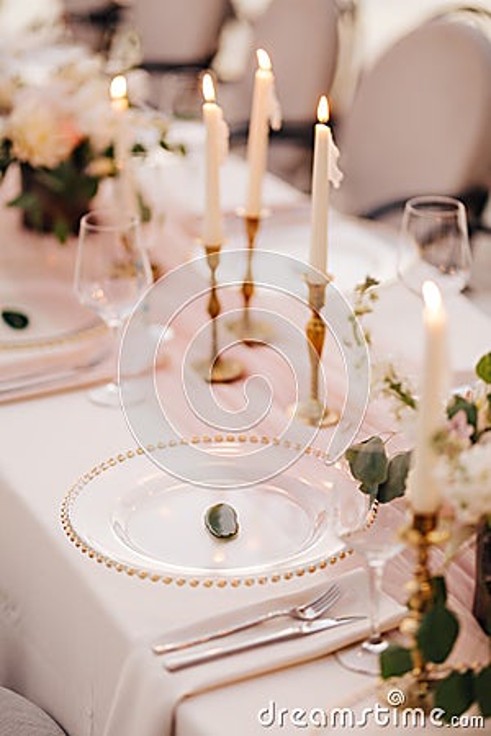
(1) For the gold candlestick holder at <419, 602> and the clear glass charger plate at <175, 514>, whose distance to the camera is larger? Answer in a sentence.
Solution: Checking the gold candlestick holder at <419, 602> against the clear glass charger plate at <175, 514>, the farther from the camera turns out to be the clear glass charger plate.
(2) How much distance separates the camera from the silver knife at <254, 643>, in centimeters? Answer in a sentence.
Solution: The silver knife at <254, 643> appears at a camera distance of 186.6 centimeters.
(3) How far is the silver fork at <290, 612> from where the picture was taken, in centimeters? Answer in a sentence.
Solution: The estimated depth of the silver fork at <290, 612> from the camera is 190.4 centimeters.
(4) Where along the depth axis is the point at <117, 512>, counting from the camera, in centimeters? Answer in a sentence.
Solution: Looking through the camera, the point at <117, 512> is about 206.9 centimeters away.
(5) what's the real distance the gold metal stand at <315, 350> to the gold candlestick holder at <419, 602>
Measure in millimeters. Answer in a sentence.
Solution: The distance from the gold metal stand at <315, 350> to the gold candlestick holder at <419, 602> is 603 millimeters.
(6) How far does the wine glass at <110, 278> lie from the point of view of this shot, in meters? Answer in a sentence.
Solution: The z-distance from the camera to the wine glass at <110, 278> is 2.393 meters.
